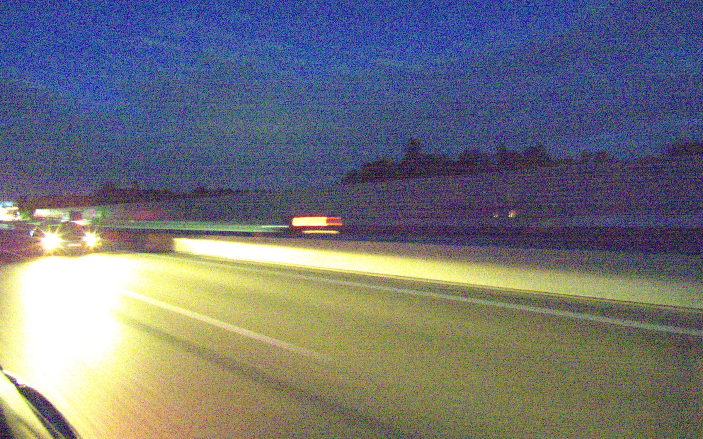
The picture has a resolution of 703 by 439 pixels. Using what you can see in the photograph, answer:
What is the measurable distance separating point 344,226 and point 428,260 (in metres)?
14.1

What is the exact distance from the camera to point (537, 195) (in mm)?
25309

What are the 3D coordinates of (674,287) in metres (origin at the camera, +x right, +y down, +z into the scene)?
(4.95, 1.00, 5.95)

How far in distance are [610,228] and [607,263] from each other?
18064 millimetres

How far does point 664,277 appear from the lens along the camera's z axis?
602cm

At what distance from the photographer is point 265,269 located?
37.8 ft

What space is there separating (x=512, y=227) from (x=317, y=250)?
1795 centimetres

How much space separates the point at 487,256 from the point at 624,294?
2326 mm

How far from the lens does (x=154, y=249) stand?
1883 cm

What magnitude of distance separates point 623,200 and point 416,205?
45.6 feet

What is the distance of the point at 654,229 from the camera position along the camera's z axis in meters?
20.2

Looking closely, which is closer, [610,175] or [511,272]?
[511,272]

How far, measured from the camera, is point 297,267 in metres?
11.6

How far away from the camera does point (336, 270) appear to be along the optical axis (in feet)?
34.5

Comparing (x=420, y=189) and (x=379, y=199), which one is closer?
(x=420, y=189)

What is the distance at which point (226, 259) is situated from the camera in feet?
47.0

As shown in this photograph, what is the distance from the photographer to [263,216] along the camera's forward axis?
1807 inches

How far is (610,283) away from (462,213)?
22.8m

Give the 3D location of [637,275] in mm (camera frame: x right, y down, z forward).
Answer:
(4613, 880, 6263)

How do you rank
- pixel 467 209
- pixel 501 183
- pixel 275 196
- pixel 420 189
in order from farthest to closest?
pixel 275 196
pixel 420 189
pixel 467 209
pixel 501 183

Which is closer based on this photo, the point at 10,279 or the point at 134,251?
the point at 10,279

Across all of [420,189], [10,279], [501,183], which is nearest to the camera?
[10,279]

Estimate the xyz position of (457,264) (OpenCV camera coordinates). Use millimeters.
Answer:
(2263, 933, 8306)
